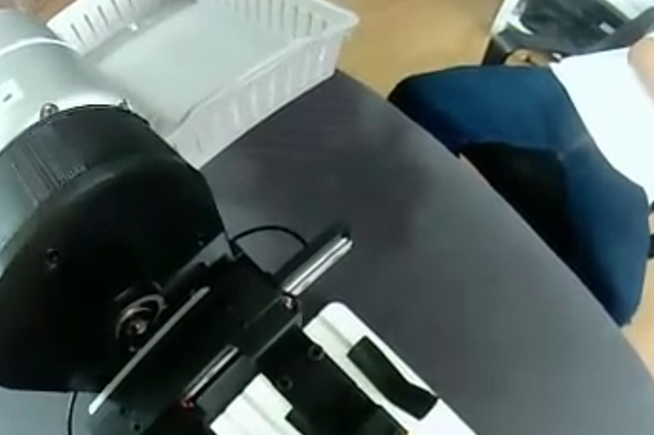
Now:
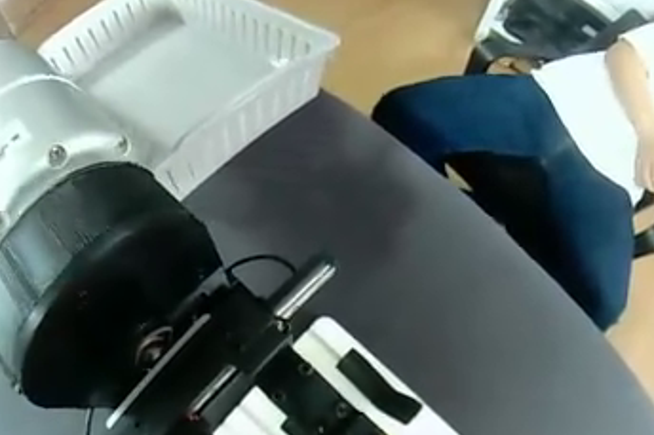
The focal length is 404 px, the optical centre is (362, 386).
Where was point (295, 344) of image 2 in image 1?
[304, 327]
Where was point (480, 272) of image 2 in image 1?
[498, 262]
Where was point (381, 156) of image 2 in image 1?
[398, 137]
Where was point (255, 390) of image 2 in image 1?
[260, 376]
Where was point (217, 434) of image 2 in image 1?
[215, 424]
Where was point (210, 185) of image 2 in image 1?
[218, 162]
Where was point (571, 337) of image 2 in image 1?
[588, 332]
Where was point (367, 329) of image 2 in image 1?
[381, 317]
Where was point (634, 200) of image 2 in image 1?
[650, 199]
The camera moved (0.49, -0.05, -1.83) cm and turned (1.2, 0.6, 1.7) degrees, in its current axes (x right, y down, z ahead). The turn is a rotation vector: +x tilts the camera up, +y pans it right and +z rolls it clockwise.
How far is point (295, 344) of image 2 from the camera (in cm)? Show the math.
Same point in image 1: (304, 327)
Lens distortion: small
Corrected for the turn = (304, 327) rotated by (-1.2, -0.6, -1.7) degrees = (298, 337)
Parallax in y = 337 − 344 = -7 px, too small to triangulate
Depth by eye ≈ 31.3 cm
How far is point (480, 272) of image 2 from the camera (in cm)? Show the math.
Same point in image 1: (498, 262)
Lens distortion: too large to triangulate
Depth by eye ≈ 34.8 cm
